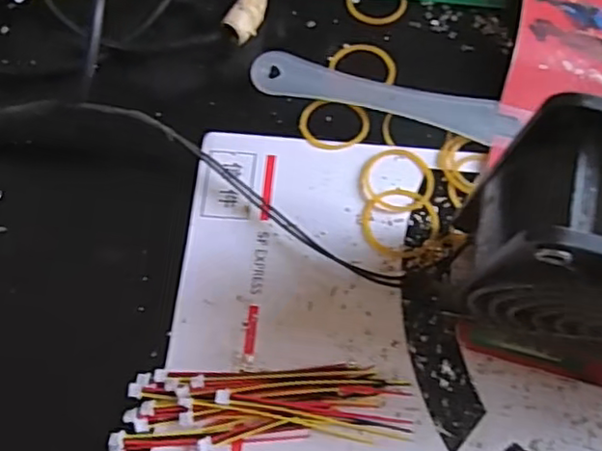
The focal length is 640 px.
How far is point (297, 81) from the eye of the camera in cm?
28.9

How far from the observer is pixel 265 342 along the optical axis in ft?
0.83

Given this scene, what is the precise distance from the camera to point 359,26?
309 mm

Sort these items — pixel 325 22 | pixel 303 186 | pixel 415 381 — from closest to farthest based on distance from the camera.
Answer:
pixel 415 381, pixel 303 186, pixel 325 22

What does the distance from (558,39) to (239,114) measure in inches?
5.85

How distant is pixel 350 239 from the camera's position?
266 mm

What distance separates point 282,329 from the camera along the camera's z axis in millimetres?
257

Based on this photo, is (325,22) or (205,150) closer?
(205,150)

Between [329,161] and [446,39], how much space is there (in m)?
0.09

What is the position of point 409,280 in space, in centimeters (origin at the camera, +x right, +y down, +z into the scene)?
(4.4, 2.2, 26.1)

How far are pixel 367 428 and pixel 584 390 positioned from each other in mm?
85

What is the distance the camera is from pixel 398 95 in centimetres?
29.3

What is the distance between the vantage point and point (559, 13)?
28.8cm

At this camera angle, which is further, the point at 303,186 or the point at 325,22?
the point at 325,22

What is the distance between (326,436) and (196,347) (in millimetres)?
59

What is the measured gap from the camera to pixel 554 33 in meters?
0.28

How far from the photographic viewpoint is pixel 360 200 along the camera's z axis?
0.891 feet

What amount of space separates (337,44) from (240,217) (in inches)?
3.96

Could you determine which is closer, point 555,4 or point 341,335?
point 341,335

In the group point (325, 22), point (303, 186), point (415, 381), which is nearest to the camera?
point (415, 381)

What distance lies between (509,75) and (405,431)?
6.21 inches

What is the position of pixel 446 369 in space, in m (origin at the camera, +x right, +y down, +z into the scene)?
(0.056, 0.054, 0.250)

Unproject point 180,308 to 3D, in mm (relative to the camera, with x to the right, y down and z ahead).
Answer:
(-48, 32, 258)
